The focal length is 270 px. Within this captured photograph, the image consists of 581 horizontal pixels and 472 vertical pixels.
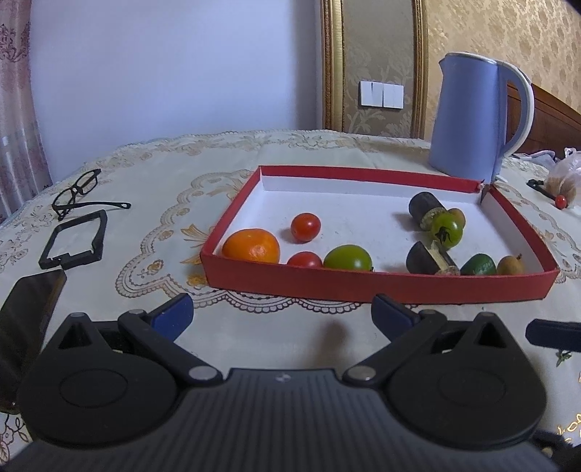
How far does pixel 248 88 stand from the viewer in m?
0.88

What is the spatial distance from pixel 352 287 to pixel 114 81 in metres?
1.10

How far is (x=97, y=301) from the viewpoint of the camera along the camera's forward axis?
18.8cm

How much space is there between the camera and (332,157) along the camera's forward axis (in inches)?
18.81

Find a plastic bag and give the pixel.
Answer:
(566, 174)

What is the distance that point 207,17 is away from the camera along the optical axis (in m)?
0.72

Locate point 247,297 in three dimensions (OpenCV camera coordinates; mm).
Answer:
(-27, 51, 199)

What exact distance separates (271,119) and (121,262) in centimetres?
85.4

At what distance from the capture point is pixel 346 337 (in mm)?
166

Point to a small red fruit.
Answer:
[561, 200]

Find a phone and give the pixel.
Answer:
(29, 308)

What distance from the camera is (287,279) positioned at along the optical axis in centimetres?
18.5

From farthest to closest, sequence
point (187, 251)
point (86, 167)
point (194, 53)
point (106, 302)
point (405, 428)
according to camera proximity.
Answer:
point (194, 53)
point (86, 167)
point (187, 251)
point (106, 302)
point (405, 428)

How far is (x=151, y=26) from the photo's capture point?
0.69 m

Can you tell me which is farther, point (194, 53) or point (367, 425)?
point (194, 53)

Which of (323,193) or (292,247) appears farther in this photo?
(323,193)

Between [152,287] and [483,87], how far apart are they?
0.54m

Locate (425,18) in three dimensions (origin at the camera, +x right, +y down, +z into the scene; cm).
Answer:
(53.5, -79.9, 67.9)

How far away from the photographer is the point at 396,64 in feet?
2.59

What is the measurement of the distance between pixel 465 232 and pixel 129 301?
34.6cm

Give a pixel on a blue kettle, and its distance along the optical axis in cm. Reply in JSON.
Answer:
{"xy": [471, 116], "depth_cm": 35.0}

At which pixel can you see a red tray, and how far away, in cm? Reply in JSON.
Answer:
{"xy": [378, 287], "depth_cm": 17.4}
